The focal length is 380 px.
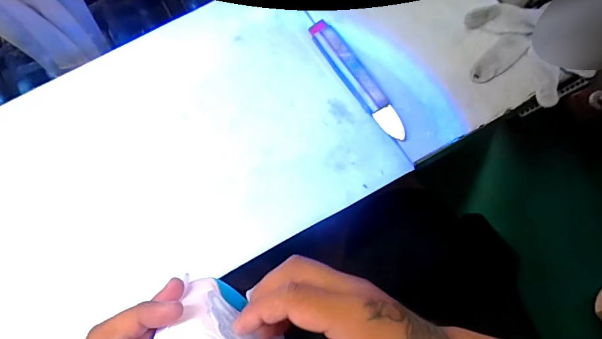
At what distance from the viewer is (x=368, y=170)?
0.395 meters

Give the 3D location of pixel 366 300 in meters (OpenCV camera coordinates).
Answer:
(0.040, 0.080, 0.232)

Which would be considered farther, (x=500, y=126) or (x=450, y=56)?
(x=500, y=126)

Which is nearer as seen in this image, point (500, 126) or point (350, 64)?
point (350, 64)

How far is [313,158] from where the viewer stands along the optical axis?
0.406 meters

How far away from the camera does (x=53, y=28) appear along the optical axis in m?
0.412

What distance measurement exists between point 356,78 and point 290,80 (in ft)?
0.243

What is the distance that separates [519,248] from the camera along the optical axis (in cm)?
106.9

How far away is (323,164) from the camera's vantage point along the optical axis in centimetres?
40.2

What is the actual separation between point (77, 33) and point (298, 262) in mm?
369

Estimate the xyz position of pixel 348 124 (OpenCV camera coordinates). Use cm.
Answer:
(5.1, -4.9, 40.9)

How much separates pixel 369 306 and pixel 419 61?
30.2 cm

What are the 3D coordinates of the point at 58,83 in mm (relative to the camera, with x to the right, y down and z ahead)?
(-282, -100, 441)

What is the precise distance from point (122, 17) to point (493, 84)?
1.569 feet

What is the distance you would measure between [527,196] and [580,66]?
0.456 m

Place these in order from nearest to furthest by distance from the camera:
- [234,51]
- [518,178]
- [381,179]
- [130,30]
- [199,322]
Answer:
1. [199,322]
2. [381,179]
3. [234,51]
4. [130,30]
5. [518,178]

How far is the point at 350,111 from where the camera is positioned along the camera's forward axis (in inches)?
16.20

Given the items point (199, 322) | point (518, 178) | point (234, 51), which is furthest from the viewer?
point (518, 178)

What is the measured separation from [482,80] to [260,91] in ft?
0.798

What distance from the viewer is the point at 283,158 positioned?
0.415 metres

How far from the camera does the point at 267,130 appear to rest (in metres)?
0.422

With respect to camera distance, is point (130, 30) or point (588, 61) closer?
point (130, 30)

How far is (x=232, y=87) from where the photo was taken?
432 mm
